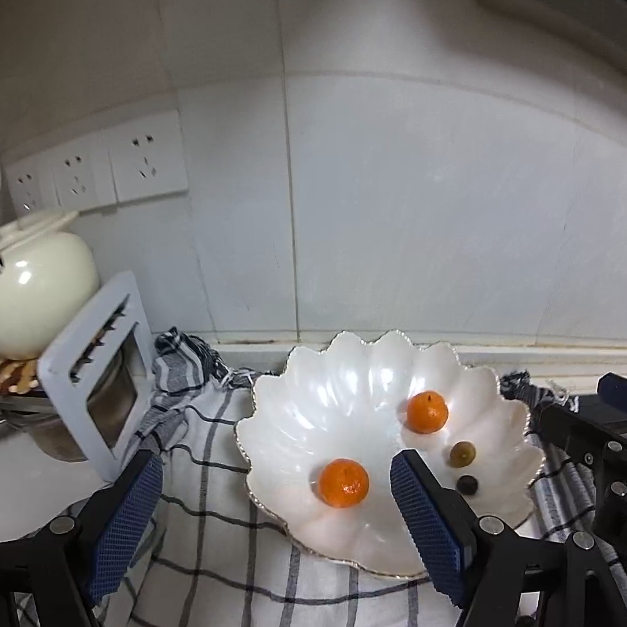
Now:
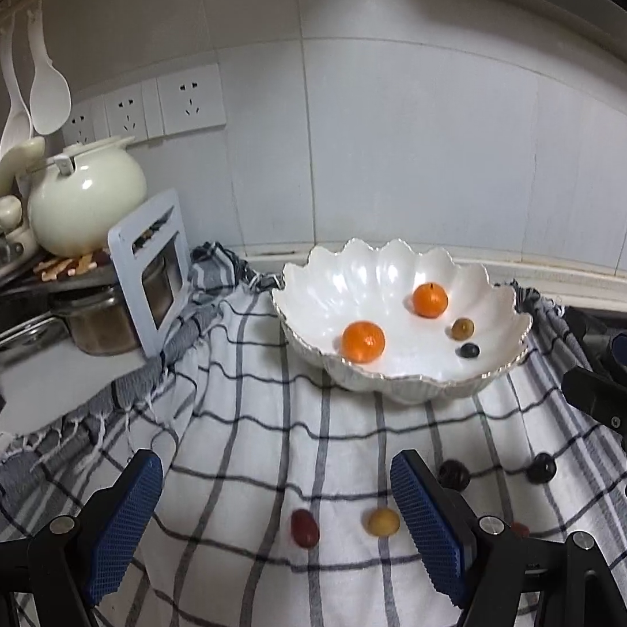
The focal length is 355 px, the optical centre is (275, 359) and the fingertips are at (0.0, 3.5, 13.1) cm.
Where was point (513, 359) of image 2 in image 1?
[516, 500]
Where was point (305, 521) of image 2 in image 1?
out of view
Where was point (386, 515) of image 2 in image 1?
out of view
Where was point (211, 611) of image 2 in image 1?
out of view
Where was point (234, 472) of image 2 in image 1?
out of view
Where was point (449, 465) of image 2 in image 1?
out of view
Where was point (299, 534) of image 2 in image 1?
out of view
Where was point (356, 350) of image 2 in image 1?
[333, 498]
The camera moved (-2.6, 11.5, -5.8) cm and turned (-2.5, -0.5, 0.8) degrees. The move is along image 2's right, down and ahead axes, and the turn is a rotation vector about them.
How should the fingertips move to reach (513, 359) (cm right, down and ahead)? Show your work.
Same point in image 1: (516, 500)
Lens distortion: too large to triangulate
Depth by eye ≈ 27.5 cm
Right of the camera ≈ 22.0 cm
Down from the camera ≈ 0.0 cm
Offset = (right, down, depth) - fingertips = (22.0, 0.0, 27.5) - (0.0, 3.5, 13.1) = (22.0, -3.5, 14.4) cm
Between the fingers? no
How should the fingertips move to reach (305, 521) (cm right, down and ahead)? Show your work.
Same point in image 1: out of view, so can't triangulate
Depth by eye ≈ 23.4 cm
Right of the camera ≈ 2.1 cm
Down from the camera ≈ 11.5 cm
Offset = (right, down, depth) - fingertips = (2.1, 11.5, 23.4) - (0.0, 3.5, 13.1) = (2.1, 8.0, 10.3) cm
Between the fingers? no
